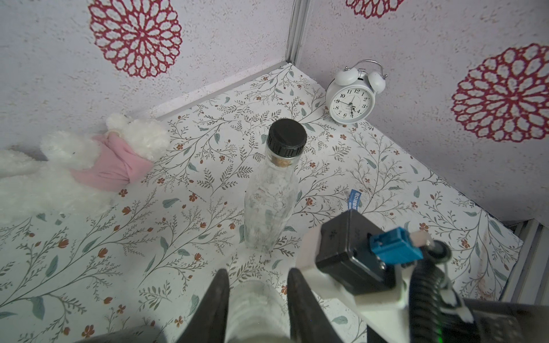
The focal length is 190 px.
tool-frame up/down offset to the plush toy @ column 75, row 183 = Down by 66 millimetres
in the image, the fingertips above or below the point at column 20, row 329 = Above
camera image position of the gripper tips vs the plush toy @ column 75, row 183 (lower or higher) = Lower
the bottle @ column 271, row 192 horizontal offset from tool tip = Right by 10 millimetres
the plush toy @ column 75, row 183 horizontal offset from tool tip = Left by 290 millimetres
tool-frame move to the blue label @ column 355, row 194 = Right by 203 millimetres / down by 144 millimetres / forward by 283 millimetres
